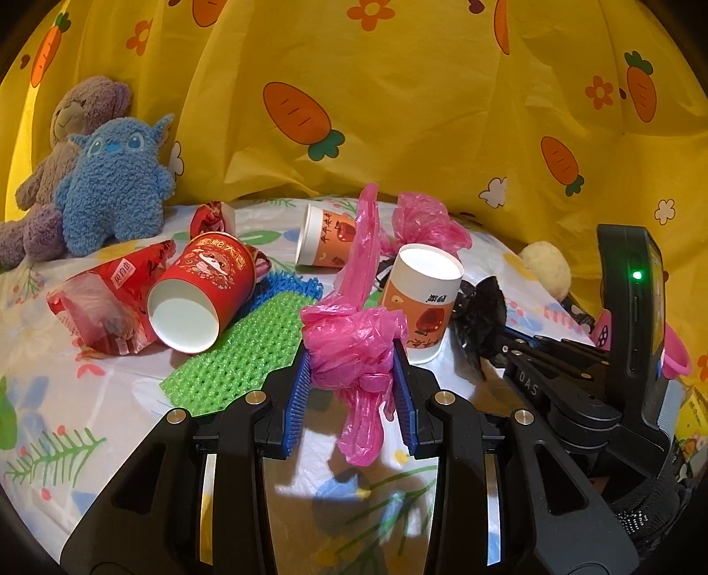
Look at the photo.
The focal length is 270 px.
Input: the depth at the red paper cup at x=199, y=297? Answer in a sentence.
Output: Seen from the camera, the red paper cup at x=199, y=297 lies at a depth of 13.7 cm.
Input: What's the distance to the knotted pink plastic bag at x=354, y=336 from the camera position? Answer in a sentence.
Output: The distance between the camera and the knotted pink plastic bag at x=354, y=336 comes out to 10.3 cm.
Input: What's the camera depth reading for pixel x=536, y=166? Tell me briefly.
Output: The distance between the lens and pixel x=536, y=166 is 44.3 cm.
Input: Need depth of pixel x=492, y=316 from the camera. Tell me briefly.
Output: The image puts pixel x=492, y=316 at a depth of 19.0 cm.
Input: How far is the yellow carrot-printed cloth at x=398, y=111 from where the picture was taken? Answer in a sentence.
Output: The distance between the lens and the yellow carrot-printed cloth at x=398, y=111 is 34.2 cm.
